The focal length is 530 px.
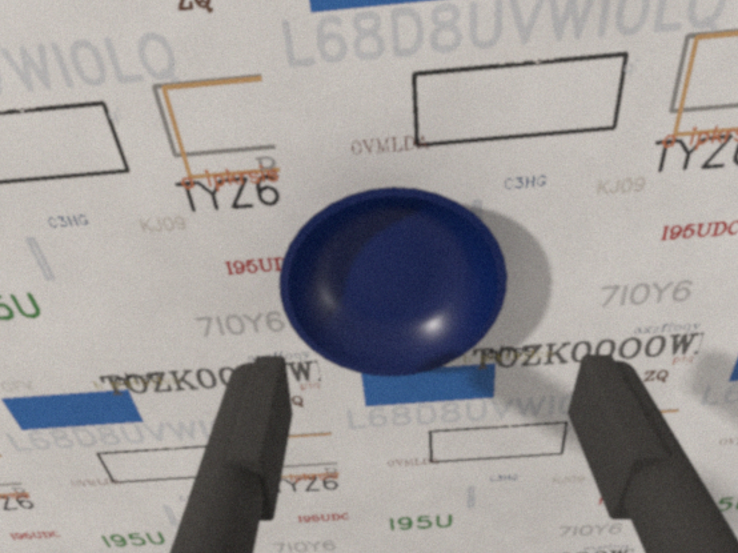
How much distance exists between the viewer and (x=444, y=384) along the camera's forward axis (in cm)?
23.2

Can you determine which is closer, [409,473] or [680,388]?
[680,388]

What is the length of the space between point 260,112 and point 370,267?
65mm

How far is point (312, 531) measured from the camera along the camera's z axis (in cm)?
29.1

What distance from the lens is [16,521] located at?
0.286 metres

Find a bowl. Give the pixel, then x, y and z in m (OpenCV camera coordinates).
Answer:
(393, 281), at (0.009, 0.002, 0.198)

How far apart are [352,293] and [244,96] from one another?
0.256ft

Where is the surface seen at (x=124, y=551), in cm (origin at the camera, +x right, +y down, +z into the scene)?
(-13.9, 15.6, 30.2)

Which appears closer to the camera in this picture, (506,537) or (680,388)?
(680,388)

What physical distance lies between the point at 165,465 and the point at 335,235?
158 millimetres

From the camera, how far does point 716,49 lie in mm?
158

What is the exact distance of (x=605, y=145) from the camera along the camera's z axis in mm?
174

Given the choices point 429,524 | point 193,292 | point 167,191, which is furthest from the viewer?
point 429,524

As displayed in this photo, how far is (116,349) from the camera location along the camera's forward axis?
22.1cm

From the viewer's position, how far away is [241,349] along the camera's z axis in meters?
0.221

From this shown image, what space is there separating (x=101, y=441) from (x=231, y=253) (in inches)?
5.01

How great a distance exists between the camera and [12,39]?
0.517 ft

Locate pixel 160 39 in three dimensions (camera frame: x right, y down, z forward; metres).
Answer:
(-0.061, -0.069, 0.157)
